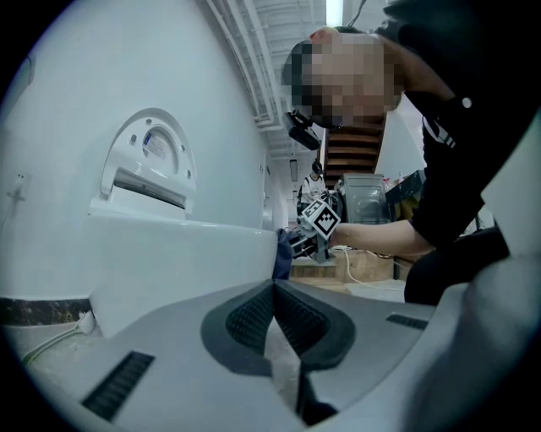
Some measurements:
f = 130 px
How far does the blue cloth near (281, 252) lie from the point of view of this shot?
=> 27.7 cm
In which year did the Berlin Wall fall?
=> The Berlin Wall fell in 1989.
what is distance of the point at (196, 131) to the camera
=> 77.7 cm
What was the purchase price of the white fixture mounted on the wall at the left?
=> The price of the white fixture cannot be determined from the photo.
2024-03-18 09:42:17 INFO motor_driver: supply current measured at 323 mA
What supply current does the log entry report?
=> The log entry reports a supply current of 323 mA.
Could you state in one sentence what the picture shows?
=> The picture shows a wide-angle view from a gripper, with a person in dark clothing leaning in on the right and a white wall on the left.
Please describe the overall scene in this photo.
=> The view looks out over a grey gripper with black ribbed pads into a bright indoor space with pale walls. On the right, a person in dark clothing leans forward with one arm extended, near a device bearing a black-and-white square marker. Wooden steps and various items are visible in the background.
Would the point at (195, 228) be more than 20 cm from the camera in this shot? Return a boolean.
=> false
